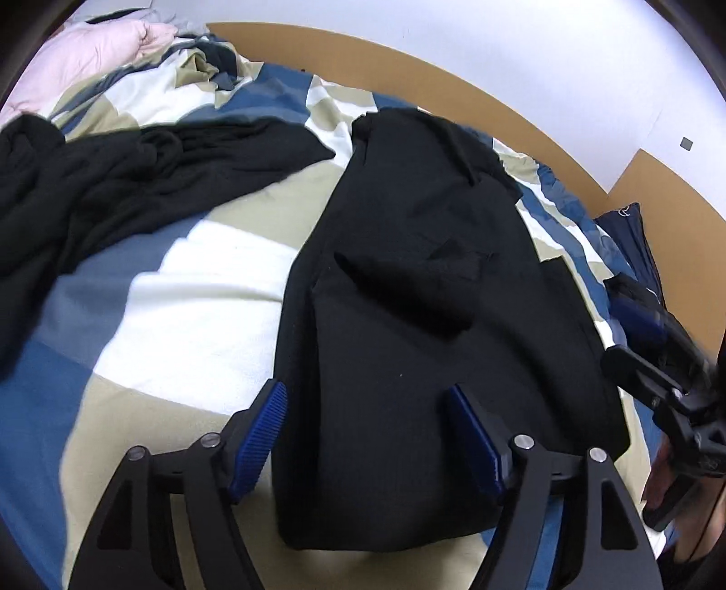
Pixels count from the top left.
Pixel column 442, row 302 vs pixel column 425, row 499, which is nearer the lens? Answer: I'd say pixel column 425, row 499.
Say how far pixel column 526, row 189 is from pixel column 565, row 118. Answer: Roughly 20.9 inches in a straight line.
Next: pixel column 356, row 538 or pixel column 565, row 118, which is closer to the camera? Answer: The closer one is pixel column 356, row 538.
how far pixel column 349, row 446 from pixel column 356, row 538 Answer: 1.5 inches or so.
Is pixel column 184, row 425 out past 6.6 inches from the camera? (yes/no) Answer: no
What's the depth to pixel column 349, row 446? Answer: Pixel column 349, row 446 sits about 3.8 inches away.
